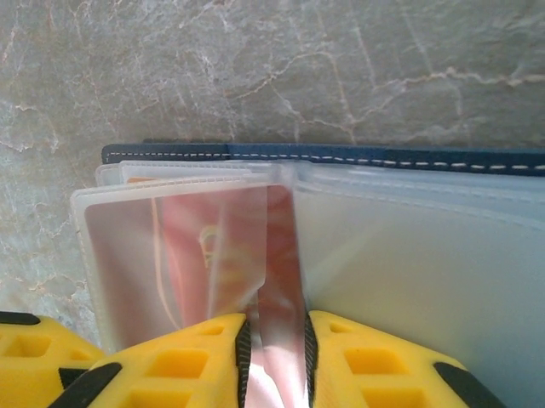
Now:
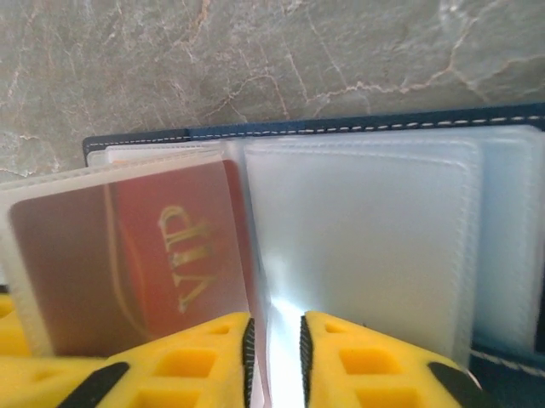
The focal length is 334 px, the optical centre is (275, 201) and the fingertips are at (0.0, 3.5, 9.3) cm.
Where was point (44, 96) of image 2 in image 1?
[44, 62]
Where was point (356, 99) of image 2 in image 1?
[443, 89]
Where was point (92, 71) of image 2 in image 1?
[101, 36]
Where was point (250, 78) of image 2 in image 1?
[301, 55]
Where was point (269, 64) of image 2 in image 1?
[328, 38]
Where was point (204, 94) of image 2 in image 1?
[239, 71]
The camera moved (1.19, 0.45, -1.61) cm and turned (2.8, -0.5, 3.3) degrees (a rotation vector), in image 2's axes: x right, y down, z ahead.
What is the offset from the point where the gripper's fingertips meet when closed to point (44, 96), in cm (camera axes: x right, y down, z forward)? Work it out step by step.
In image 1: (44, 62)
Lens distortion: small
Without the rotation = (44, 62) rotated by (-2.8, 0.5, -3.3) degrees = (45, 95)
Shift in x = 45 - 44 = 1 px, too small to triangulate
Depth by eye: about 16.5 cm
Right of the camera: about -11.6 cm
Down from the camera: about -5.3 cm
Offset = (right, down, depth) - fingertips = (-11.6, -5.3, 16.5) - (0.0, 3.5, 9.3) = (-11.6, -8.8, 7.2) cm
If I closed now, would that point be between the fingertips? no
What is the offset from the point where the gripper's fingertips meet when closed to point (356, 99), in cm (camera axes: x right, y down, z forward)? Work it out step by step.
In image 1: (443, 89)
Lens distortion: small
Without the rotation = (443, 89) rotated by (-2.8, 0.5, -3.3) degrees = (438, 97)
Shift in x = 438 - 356 = 82 px
Pixels from centre = 438 - 275 = 163 px
Depth = (focal length * move right - pixels from centre * move ahead) / shift = (334 * 1.19 - 163 * (-1.61)) / 82 = (397.46 - (-262.43)) / 82 = 659.89 / 82 = 8.0 cm
Right of the camera = (x - centre x) * depth / focal length = (356 - 275) * 8.0 / 334 = 1.9 cm
Down from the camera = (y - centre y) * depth / focal length = (99 - 201) * 8.0 / 334 = -2.4 cm
Offset = (right, down, depth) - fingertips = (1.9, -2.4, 8.0) - (0.0, 3.5, 9.3) = (1.9, -5.9, -1.3) cm
If I closed now, would that point be between the fingertips? no
